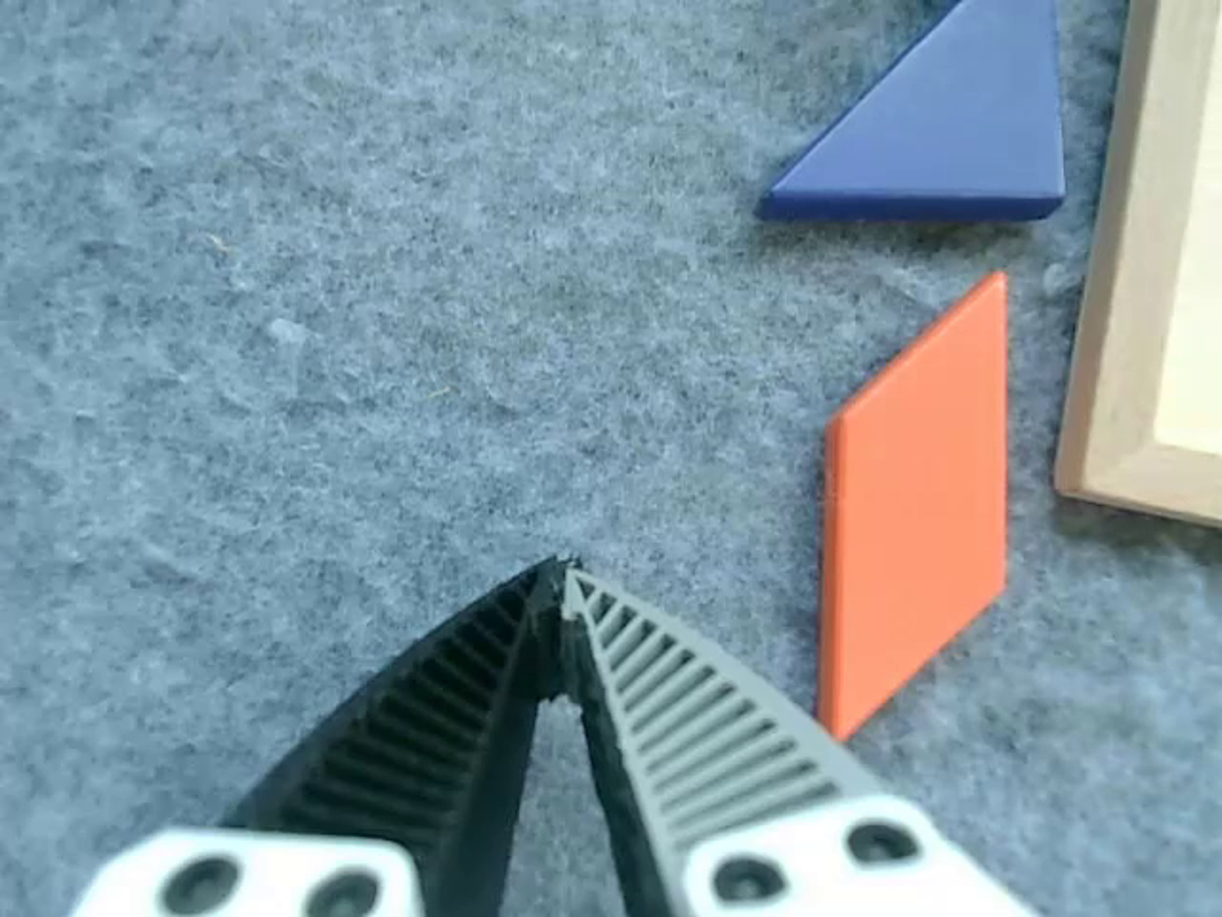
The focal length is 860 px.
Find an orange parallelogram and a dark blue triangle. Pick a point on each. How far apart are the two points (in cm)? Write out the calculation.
Orange parallelogram: at (915, 505), depth ≈ 12.7 cm
Dark blue triangle: at (955, 125), depth ≈ 13.1 cm
Gap across the image ≈ 5.8 cm
Depth gap = 13.1 - 12.7 = 0.4 cm
Distance = √(gap across the image² + depth gap²) = √(5.8² + 0.4²) = 5.8 cm
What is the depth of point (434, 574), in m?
0.13
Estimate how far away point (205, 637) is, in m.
0.13
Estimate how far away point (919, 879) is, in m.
0.07
